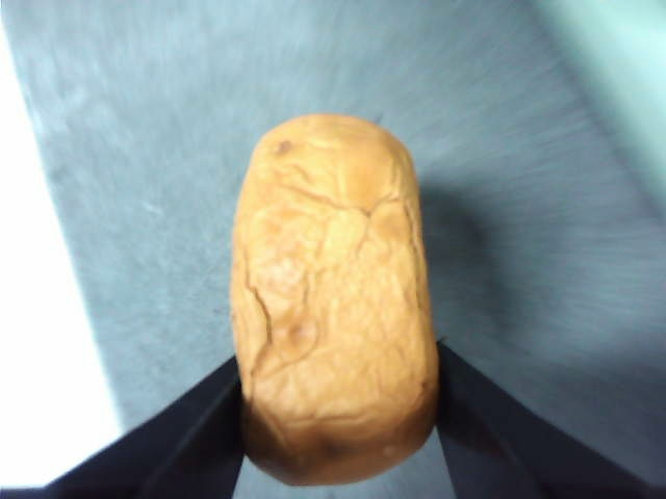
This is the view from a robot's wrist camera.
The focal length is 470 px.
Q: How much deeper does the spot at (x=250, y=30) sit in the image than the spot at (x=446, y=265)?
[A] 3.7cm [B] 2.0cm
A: A
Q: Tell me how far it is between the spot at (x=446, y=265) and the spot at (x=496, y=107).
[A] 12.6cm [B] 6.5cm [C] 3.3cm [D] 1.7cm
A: B
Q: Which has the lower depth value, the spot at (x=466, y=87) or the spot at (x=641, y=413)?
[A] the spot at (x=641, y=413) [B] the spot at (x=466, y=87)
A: A
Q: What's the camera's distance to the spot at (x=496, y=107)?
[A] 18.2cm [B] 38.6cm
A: A
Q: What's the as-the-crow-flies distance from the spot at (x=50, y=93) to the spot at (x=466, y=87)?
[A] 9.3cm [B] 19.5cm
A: B
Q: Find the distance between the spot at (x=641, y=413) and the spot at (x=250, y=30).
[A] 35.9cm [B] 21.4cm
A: B
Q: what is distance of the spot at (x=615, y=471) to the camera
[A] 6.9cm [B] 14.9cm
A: A
